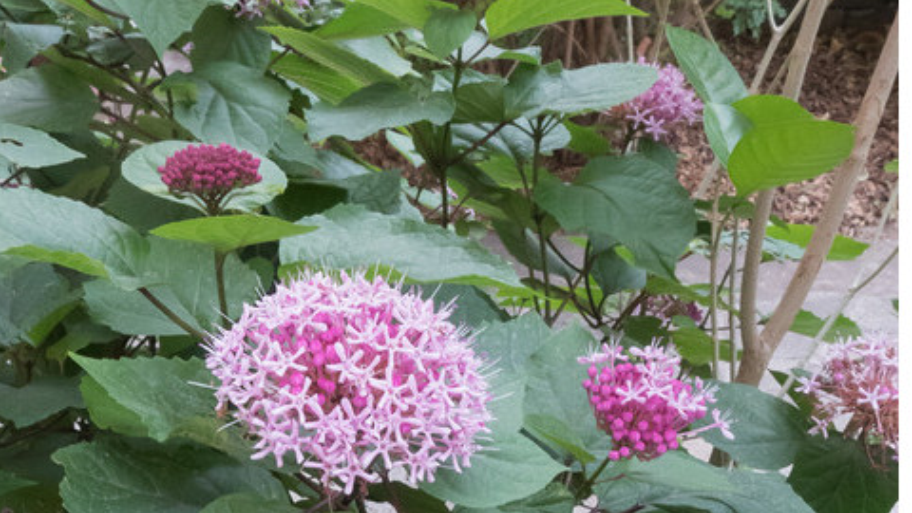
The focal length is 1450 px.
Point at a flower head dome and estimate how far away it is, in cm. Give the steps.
Location: (350, 382)
Endpoints: (209, 344), (487, 417)
Apparent size = sqrt((487 - 209)^2 + (417 - 344)^2) = 287 px
Real size: about 12.5 cm
Depth = focal length * real size / apparent size = 1450 * 12.5 / 287 = 63.2 cm
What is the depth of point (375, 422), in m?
0.616
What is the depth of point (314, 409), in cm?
62.0
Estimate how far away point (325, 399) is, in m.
0.626
